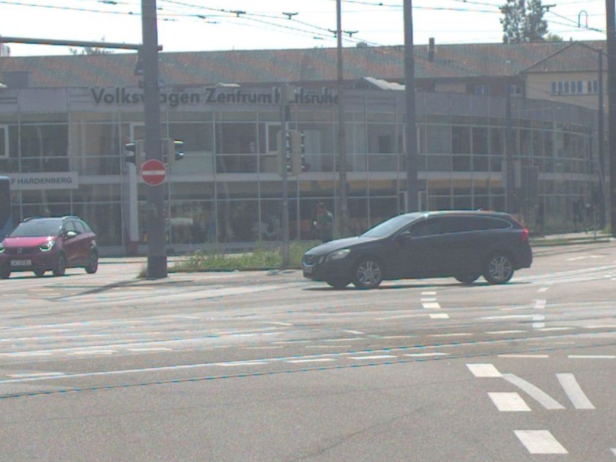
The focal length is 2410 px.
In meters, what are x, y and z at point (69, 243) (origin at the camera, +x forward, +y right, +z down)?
(61.75, -6.11, 0.33)

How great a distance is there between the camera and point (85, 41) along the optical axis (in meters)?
56.1

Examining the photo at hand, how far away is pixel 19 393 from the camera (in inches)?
785

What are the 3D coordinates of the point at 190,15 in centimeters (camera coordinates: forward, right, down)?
(5547, -270, -493)

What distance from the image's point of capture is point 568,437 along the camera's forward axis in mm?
16717

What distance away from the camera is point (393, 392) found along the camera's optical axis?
1996 centimetres

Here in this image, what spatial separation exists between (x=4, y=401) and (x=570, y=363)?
6.18 metres

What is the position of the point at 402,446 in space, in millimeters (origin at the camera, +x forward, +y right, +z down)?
(16165, 638, 1440)

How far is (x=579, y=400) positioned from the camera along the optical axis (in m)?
19.3

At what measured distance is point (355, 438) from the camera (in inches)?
654

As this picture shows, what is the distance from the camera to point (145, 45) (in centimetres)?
5575

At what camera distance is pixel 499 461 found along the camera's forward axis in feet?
50.1

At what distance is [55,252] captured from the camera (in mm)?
61611
